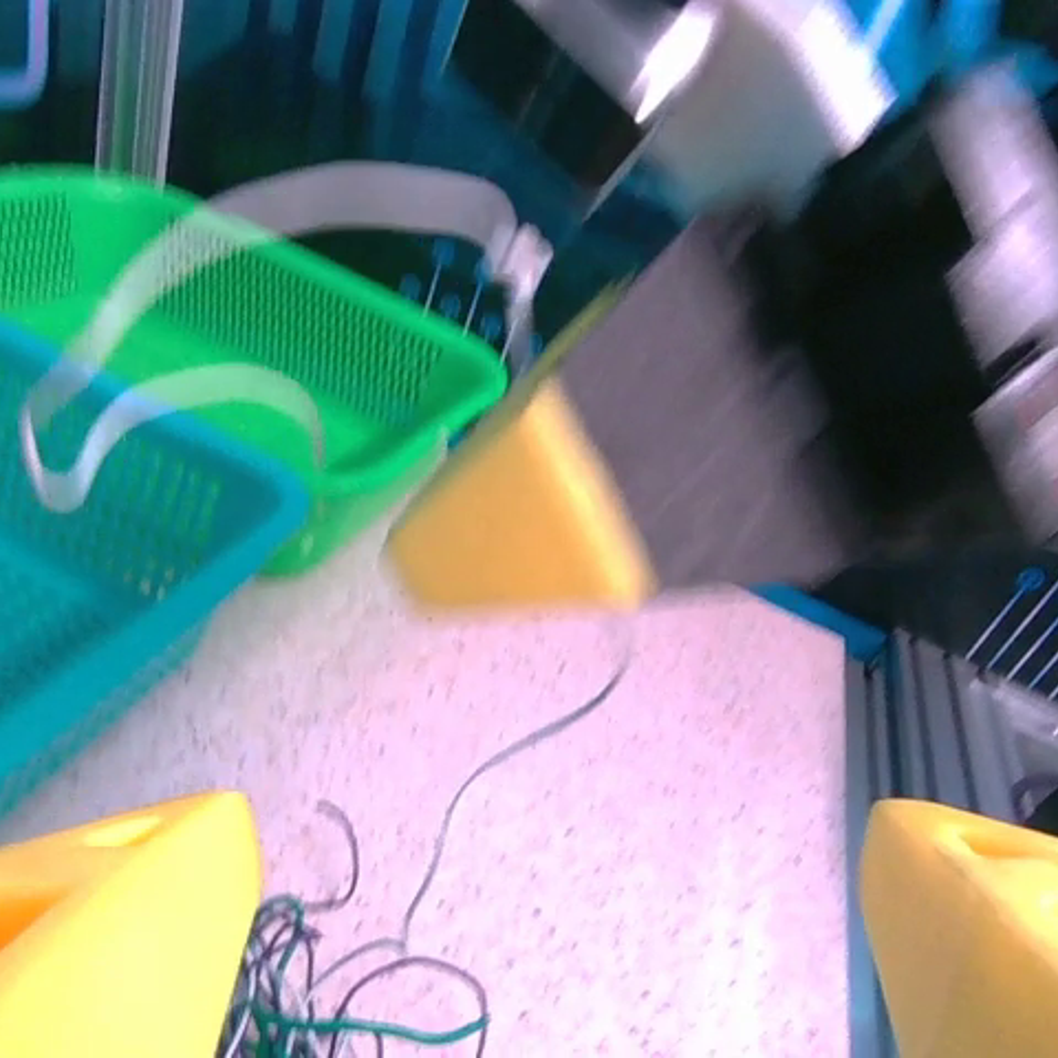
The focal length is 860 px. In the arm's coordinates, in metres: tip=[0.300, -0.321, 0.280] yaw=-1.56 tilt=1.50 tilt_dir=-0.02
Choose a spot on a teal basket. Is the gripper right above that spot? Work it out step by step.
Teal basket: pixel (5, 622)
Spot straight below the gripper: below the image
Error right in the image ≈ -0.196 m
Error up in the image ≈ 0.258 m
Image right, in the arm's axes = (cos(yaw), sin(yaw)) = (cos(-1.56), sin(-1.56)) = (0.011, -1.000)
Image up, in the arm's axes = (-sin(yaw), cos(yaw)) = (1.000, 0.011)
Move = error right * image right + error up * image up = -0.196 * (0.011, -1.000) + 0.258 * (1.000, 0.011) = (0.256, 0.199) m
New position = tip + move = (0.300, -0.321) + (0.256, 0.199) = (0.556, -0.122) m
Length of the move = sqrt(0.256^2 + 0.199^2) = 0.324 m
Lined up (within 0.02 m)? 0.324 >= 0.02, so no
